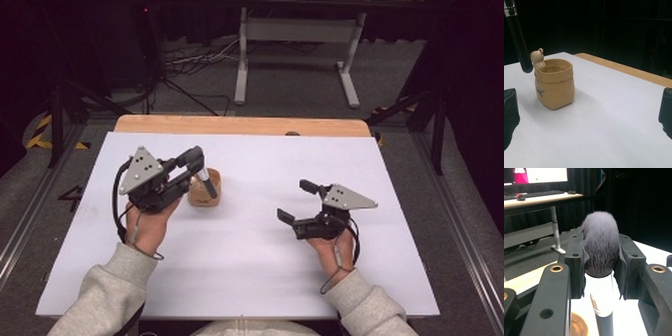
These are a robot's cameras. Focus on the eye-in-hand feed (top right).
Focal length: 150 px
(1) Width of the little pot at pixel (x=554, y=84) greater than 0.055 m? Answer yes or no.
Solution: Yes
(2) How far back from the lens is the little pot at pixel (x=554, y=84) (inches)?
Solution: 10.5 in
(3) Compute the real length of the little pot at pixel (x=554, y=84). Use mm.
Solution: 105 mm
